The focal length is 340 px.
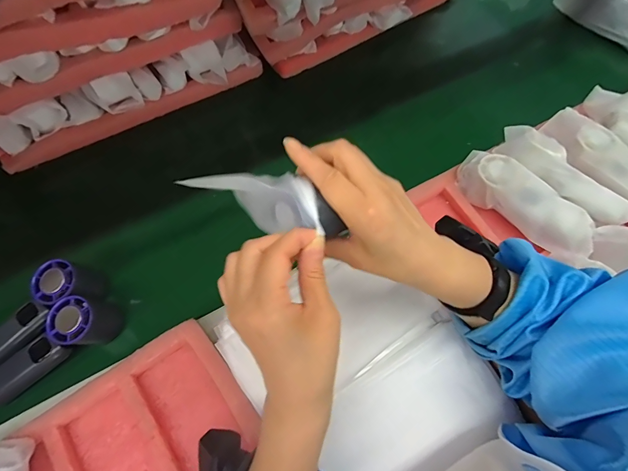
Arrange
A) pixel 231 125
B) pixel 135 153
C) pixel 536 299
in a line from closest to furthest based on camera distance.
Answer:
pixel 536 299 → pixel 135 153 → pixel 231 125

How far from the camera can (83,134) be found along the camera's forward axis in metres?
0.54

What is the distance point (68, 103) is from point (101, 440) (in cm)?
47.7

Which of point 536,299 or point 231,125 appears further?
point 231,125

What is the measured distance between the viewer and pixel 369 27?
627mm

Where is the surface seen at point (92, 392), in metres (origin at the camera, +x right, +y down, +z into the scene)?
(-0.240, 0.170, 0.372)

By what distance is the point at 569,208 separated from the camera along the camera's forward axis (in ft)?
1.44

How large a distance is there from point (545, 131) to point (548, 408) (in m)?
0.39

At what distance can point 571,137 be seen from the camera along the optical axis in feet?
1.58

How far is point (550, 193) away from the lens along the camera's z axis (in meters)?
0.44

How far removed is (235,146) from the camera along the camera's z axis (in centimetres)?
78.0

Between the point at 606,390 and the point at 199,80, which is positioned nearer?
the point at 606,390

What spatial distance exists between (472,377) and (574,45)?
0.73m

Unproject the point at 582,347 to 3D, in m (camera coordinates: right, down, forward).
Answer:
(0.216, 0.090, 0.276)

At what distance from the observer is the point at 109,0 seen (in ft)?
1.38

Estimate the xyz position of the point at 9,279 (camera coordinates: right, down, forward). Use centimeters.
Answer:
(-55.5, 8.0, 62.6)

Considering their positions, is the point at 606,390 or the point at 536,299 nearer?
the point at 606,390

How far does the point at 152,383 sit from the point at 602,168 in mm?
637

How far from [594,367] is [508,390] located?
88 millimetres

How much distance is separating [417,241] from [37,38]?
505 mm

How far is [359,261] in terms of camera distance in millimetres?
278

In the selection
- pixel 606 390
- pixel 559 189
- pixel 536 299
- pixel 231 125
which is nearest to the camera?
pixel 606 390

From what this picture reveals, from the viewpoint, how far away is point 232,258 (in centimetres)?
25.0
